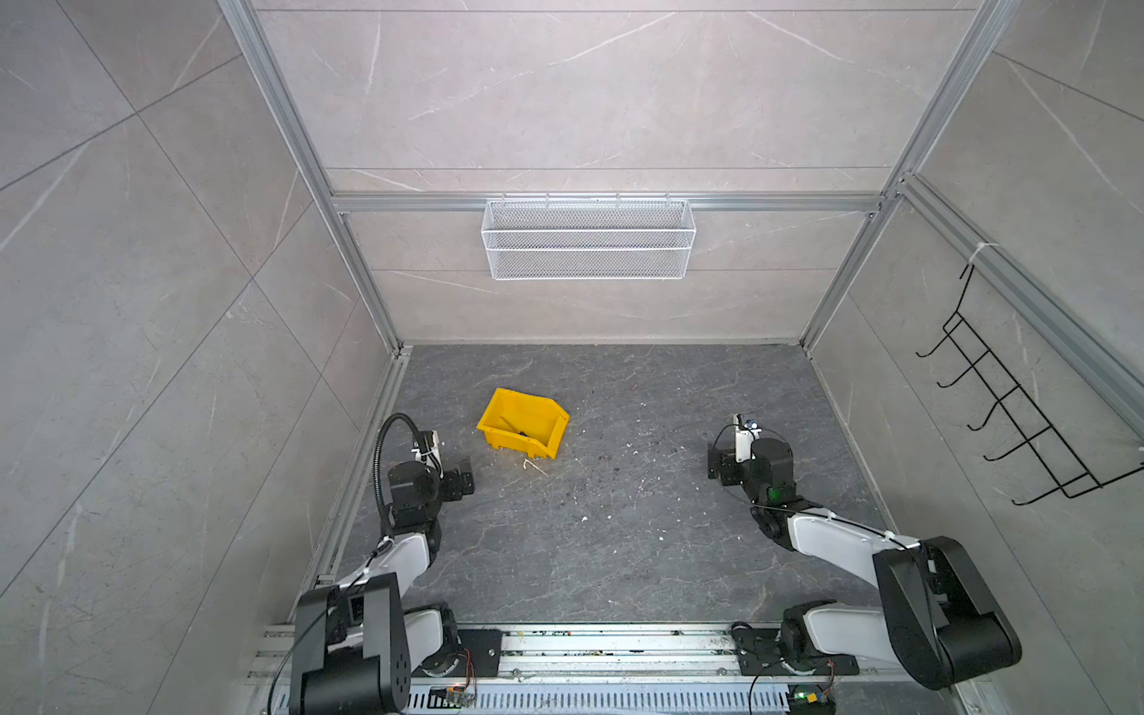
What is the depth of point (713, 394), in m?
1.127
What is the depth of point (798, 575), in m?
0.838
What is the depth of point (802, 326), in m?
1.247
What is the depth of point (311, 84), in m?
0.780
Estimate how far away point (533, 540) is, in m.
0.881
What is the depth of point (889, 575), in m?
0.454
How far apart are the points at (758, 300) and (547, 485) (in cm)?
73.8
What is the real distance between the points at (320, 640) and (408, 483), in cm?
27.1
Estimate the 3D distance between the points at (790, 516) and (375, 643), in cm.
56.1
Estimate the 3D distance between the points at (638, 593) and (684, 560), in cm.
11.4
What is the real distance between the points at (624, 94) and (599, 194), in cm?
18.6
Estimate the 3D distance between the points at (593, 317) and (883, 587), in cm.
88.9
